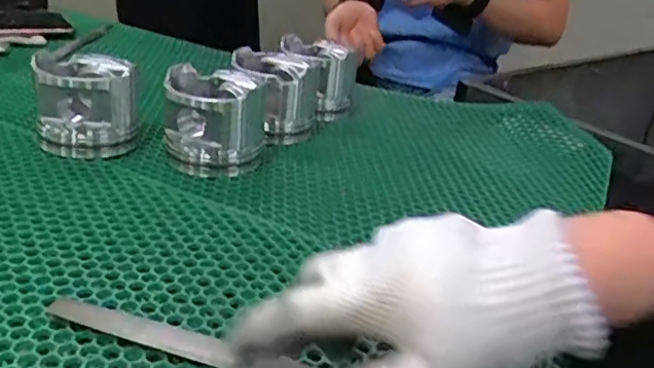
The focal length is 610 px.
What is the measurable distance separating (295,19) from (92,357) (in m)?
1.416

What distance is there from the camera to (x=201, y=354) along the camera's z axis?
328mm

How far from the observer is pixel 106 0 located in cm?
131.1

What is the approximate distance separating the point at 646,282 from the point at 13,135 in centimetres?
53.8

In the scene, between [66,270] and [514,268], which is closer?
[514,268]

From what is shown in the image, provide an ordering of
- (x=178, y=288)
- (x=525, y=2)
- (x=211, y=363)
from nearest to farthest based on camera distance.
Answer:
(x=211, y=363) < (x=178, y=288) < (x=525, y=2)

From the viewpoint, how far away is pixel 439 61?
3.645ft

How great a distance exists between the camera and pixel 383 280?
0.256 meters

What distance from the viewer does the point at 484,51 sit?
1137 mm

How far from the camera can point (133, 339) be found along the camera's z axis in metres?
0.333

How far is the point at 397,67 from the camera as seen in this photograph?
108.2 cm

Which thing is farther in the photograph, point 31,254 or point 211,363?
point 31,254

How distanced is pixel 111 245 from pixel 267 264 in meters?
0.112

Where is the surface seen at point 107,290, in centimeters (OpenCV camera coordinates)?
(-13.9, 6.7, 37.7)

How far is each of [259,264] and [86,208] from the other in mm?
151

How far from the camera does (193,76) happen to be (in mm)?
569

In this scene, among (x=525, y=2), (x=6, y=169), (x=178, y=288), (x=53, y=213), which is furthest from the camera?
(x=525, y=2)

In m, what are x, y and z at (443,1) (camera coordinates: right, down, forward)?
(0.185, -0.290, 0.974)

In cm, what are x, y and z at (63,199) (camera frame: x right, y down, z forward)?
(-20.8, 1.3, 46.8)

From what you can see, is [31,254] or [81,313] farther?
[31,254]

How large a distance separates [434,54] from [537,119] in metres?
0.387

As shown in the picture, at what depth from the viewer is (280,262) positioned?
0.424 m
